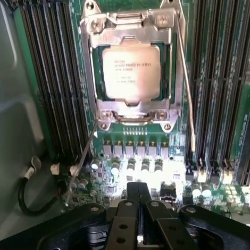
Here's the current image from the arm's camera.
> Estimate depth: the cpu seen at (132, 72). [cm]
15.9cm or so.
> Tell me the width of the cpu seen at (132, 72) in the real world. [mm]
About 44mm, judging by the image.
